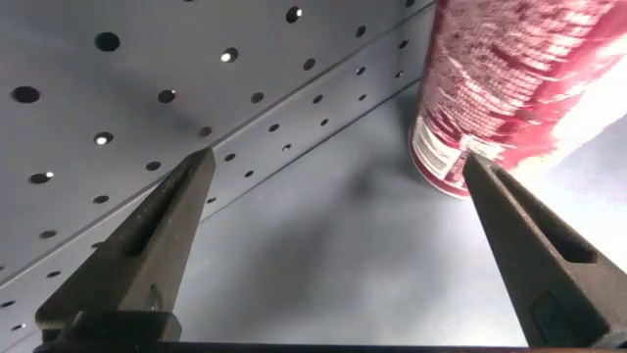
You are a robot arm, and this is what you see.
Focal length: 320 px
<question>What's the distance to the point at <81, 154> from the camera position? Tell me briefly.</question>
<answer>The depth is 109 millimetres.</answer>
<question>At what distance from the camera does the point at <36, 48> appear? Tell me briefly.</question>
<answer>It's 79 millimetres away.</answer>
<question>How far apart, point to point, are the point at <170, 52> and the point at <128, 77>? Tell me briefly.</question>
<answer>That's roughly 15 millimetres.</answer>
